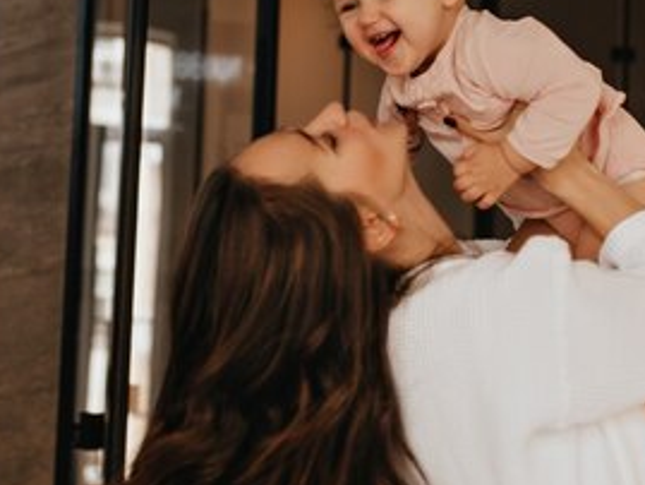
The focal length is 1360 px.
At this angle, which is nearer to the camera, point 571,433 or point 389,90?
point 571,433

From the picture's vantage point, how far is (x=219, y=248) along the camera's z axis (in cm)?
125

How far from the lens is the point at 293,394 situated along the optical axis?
129 cm

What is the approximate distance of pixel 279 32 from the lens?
9.98 ft

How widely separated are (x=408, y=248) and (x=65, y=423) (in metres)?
0.48

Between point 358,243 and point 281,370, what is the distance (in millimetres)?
137

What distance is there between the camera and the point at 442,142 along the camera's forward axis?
1.66 metres

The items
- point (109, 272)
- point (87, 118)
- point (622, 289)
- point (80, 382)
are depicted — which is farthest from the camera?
point (109, 272)

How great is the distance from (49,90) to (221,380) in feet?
6.41

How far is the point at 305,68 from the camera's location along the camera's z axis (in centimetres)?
307

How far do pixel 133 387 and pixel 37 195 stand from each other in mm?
485

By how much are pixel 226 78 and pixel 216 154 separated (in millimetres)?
173

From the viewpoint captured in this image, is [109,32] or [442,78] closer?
[442,78]

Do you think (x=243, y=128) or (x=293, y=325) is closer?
(x=293, y=325)

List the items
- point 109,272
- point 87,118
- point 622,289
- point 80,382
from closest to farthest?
point 622,289
point 87,118
point 80,382
point 109,272

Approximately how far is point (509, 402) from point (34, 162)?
2.08 metres

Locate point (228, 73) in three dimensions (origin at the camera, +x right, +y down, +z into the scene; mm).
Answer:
(-209, -378, 3024)

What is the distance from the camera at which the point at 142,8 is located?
1.62 m

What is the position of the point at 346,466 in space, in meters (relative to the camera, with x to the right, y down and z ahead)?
(0.02, 0.21, 1.28)

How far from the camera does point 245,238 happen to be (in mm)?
1239

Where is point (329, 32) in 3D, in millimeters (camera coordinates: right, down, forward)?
(16, -476, 3058)

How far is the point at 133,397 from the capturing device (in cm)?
310

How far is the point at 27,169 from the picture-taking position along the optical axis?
122 inches
